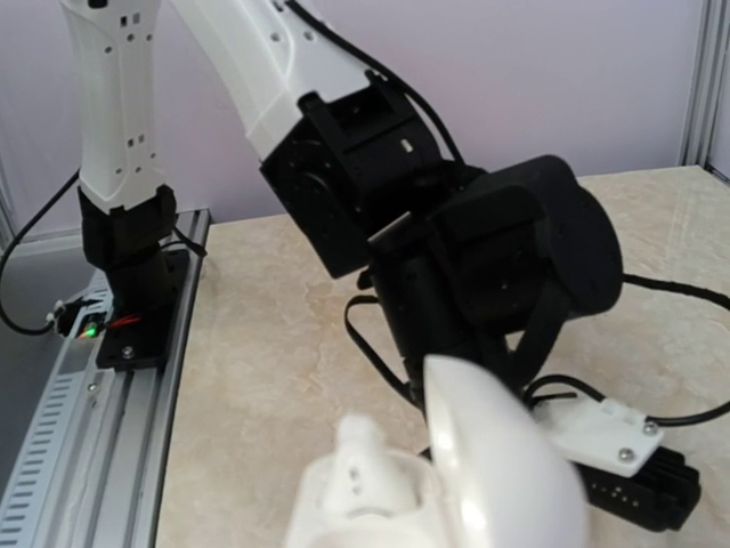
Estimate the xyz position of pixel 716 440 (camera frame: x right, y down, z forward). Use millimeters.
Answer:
(268, 124, 386)

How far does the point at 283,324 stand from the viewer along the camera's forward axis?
55.5 centimetres

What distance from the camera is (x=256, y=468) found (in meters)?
0.413

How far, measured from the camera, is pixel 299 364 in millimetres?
506

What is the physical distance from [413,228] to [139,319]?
1.267 feet

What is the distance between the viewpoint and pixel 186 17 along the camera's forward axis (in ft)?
0.954

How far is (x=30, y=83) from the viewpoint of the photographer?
0.664 meters

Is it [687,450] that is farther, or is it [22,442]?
[22,442]

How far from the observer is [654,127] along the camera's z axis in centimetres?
80.6

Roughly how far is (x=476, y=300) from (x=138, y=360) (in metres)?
0.365

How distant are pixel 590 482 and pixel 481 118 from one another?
0.609 meters

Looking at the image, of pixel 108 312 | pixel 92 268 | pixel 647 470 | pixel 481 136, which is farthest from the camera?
pixel 481 136

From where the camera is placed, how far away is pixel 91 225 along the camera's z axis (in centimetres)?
50.0

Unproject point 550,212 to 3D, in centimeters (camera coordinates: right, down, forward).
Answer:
(7.7, -2.5, 22.6)

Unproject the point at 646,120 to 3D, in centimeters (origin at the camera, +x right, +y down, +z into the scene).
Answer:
(42.7, -22.9, 79.9)

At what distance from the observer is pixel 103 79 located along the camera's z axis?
39.3cm

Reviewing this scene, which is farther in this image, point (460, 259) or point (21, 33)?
point (21, 33)

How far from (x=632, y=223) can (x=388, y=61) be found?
36.0cm

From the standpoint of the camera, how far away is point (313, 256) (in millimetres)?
657

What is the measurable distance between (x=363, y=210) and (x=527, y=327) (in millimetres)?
90

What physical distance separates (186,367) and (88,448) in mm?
116

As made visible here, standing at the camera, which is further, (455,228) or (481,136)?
(481,136)

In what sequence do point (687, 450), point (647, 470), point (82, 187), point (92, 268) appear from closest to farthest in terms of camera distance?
point (647, 470) → point (687, 450) → point (82, 187) → point (92, 268)
